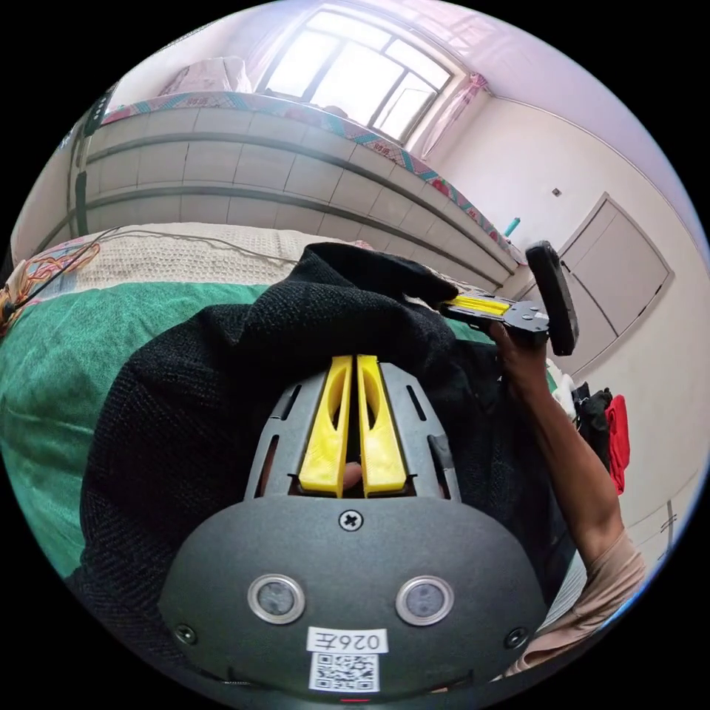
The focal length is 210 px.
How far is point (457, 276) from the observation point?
1.601m

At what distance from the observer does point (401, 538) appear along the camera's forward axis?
42 mm

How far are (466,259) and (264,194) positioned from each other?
4.944 ft

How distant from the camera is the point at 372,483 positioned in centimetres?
6.3

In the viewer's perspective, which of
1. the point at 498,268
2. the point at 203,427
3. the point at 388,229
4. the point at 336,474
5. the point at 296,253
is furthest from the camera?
the point at 498,268

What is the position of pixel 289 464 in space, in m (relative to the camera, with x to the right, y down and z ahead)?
(-0.024, 0.036, 0.066)

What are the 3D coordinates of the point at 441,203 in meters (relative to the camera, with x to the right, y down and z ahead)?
(0.484, -0.932, 0.952)

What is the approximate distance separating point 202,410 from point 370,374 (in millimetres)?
96

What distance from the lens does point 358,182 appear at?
0.757m

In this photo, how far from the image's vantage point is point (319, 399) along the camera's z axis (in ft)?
0.304

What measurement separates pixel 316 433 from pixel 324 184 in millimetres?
1057

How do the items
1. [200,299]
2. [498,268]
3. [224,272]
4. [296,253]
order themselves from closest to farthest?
[200,299] → [224,272] → [296,253] → [498,268]

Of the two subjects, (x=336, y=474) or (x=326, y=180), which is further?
(x=326, y=180)

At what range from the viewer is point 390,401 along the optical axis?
0.092 meters

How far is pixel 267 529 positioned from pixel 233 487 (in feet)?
0.260

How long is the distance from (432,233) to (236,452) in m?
1.472

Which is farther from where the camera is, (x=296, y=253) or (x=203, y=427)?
(x=296, y=253)

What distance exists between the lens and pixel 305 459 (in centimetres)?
6.9

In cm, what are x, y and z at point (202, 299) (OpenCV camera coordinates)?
(-16.2, -6.5, 17.4)

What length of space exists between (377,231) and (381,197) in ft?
0.657

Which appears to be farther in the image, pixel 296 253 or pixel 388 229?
pixel 388 229

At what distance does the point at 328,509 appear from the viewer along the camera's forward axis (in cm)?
4.8

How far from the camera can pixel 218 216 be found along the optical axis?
2.166ft
